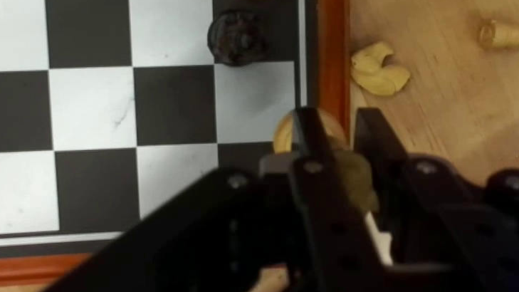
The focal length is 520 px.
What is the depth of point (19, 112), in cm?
25.1
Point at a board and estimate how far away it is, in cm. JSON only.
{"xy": [13, 92], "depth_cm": 25.0}
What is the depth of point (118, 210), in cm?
26.1
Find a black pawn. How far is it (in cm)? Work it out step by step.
Pixel: (238, 45)
Edge pixels: (227, 10), (243, 64)
Apparent size = √((243 − 227)² + (64 − 10)²) = 56 px
Actual size ≈ 2.2 cm
Distance from the camera = focal length × actual size ÷ apparent size = 520 × 2.2 ÷ 56 = 20.4 cm
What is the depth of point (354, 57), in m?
0.28
